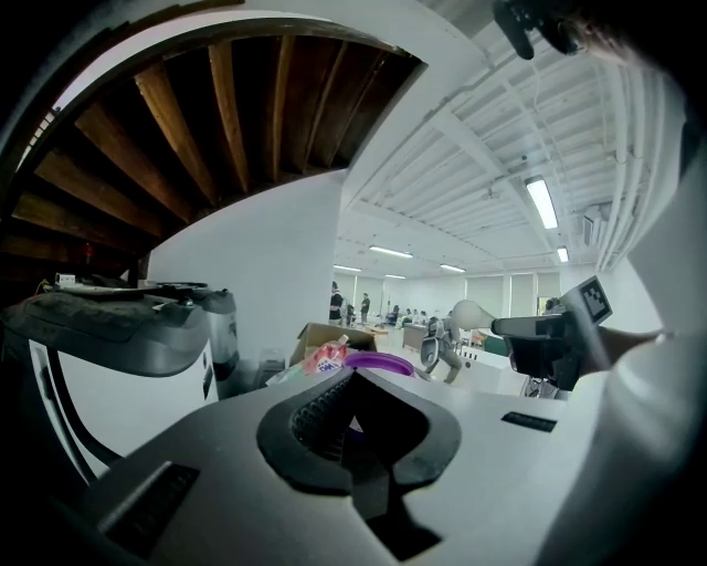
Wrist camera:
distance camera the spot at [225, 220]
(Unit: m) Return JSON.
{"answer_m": 1.183}
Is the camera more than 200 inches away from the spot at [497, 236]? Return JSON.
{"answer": false}
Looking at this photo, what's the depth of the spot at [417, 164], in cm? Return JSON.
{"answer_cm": 152.3}
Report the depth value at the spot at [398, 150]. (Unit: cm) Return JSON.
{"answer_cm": 114.6}
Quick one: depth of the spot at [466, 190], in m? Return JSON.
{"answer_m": 1.752}
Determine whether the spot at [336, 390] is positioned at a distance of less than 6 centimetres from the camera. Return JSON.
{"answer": false}
